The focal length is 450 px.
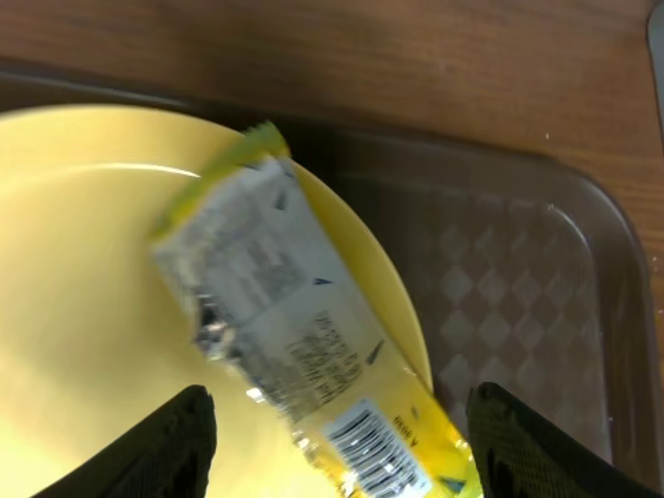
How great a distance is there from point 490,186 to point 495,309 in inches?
2.08

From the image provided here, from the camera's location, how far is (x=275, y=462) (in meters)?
0.147

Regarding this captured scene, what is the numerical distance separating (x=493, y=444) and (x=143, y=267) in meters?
0.116

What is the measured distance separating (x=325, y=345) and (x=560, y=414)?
0.122 m

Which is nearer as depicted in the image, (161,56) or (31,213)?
(31,213)

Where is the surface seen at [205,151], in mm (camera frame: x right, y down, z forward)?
(-40, -31, 141)

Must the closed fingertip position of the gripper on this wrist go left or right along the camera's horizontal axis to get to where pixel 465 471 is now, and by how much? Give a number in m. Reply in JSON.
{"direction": "right", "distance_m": 0.038}

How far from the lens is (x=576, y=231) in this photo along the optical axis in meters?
0.203

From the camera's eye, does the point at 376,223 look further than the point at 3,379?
Yes

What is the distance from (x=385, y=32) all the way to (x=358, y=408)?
0.507ft

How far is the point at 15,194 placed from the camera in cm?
13.2

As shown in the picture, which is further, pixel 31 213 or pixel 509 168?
pixel 509 168

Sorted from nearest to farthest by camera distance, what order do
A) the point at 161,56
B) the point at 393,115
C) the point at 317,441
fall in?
1. the point at 317,441
2. the point at 161,56
3. the point at 393,115

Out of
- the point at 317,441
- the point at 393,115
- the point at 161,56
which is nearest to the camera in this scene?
the point at 317,441

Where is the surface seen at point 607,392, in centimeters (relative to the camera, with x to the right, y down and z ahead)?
(12.1, 6.3, 19.4)

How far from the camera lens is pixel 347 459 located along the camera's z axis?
0.407 feet

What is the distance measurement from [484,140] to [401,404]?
125 mm

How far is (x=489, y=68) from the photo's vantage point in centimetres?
20.6

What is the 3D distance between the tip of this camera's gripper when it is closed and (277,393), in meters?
0.033

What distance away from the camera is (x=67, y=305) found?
0.137 m

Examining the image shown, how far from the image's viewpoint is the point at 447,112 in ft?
0.639

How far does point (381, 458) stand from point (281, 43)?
0.502 ft

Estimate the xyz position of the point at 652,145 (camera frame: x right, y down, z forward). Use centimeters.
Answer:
(16.7, -5.4, 22.9)

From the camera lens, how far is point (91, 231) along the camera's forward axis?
0.460 ft

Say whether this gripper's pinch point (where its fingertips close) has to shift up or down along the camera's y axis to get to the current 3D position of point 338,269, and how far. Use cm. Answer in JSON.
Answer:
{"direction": "up", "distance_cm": 2.8}

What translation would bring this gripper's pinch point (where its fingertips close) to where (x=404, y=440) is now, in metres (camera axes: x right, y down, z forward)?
(0.020, 0.020, 0.030)

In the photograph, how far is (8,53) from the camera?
0.485ft
